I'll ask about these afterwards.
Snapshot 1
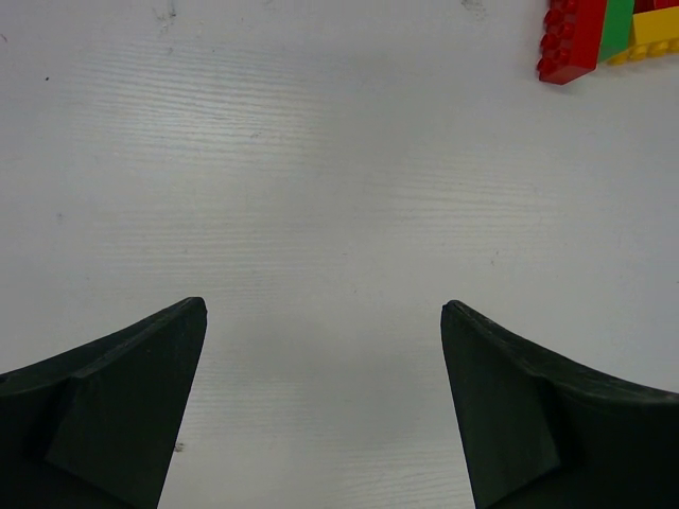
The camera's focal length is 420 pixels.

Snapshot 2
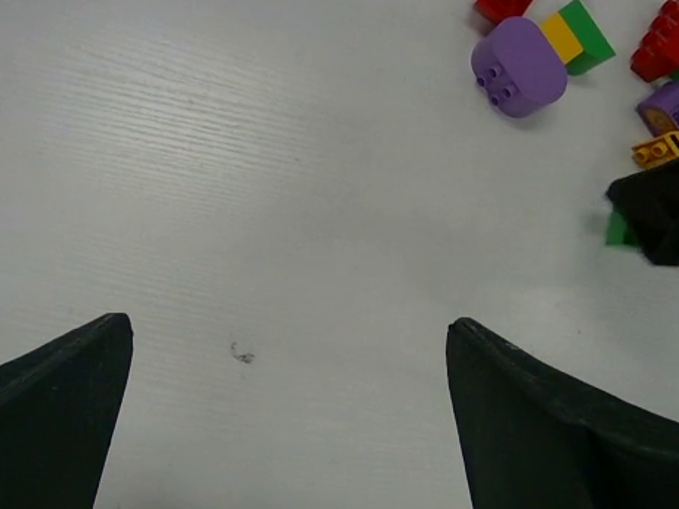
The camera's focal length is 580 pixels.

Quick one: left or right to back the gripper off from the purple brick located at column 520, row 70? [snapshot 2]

Left

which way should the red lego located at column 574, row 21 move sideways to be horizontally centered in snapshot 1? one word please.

Left

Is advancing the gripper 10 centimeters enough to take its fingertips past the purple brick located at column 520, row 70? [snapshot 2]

No

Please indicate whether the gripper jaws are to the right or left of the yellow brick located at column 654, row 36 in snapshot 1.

Left

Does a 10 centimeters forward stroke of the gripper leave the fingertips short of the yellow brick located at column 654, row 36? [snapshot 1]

Yes

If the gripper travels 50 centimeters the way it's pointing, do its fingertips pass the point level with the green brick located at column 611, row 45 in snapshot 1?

Yes

